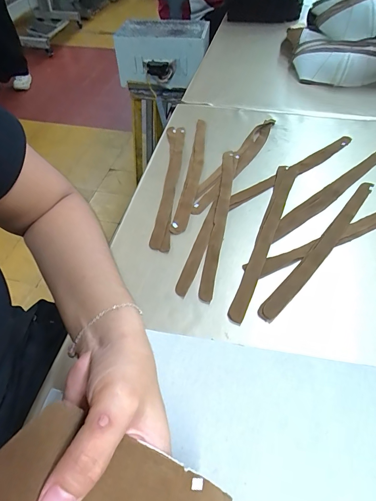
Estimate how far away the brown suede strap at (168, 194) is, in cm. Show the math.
Edges: (175, 129), (159, 250)
Real span ≈ 20.9 cm
Apparent span = √((175 − 159)² + (250 − 129)²) = 122 px
Focal length ≈ 320 px
Distance from the camera = focal length × real span ÷ apparent span = 320 × 20.9 ÷ 122 = 54.8 cm
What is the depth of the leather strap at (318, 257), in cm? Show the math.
Edges: (373, 185), (261, 318)
Real span ≈ 24.2 cm
Apparent span = √((373 − 261)² + (318 − 185)²) = 174 px
Distance from the camera = focal length × real span ÷ apparent span = 320 × 24.2 ÷ 174 = 44.5 cm
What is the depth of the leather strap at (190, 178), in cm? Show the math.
Edges: (205, 122), (177, 234)
Real span ≈ 20.0 cm
Apparent span = √((205 − 177)² + (234 − 122)²) = 115 px
Distance from the camera = focal length × real span ÷ apparent span = 320 × 20.0 ÷ 115 = 55.7 cm
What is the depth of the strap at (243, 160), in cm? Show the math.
Edges: (275, 121), (192, 207)
Real span ≈ 21.4 cm
Apparent span = √((275 − 192)² + (207 − 121)²) = 120 px
Distance from the camera = focal length × real span ÷ apparent span = 320 × 21.4 ÷ 120 = 57.1 cm
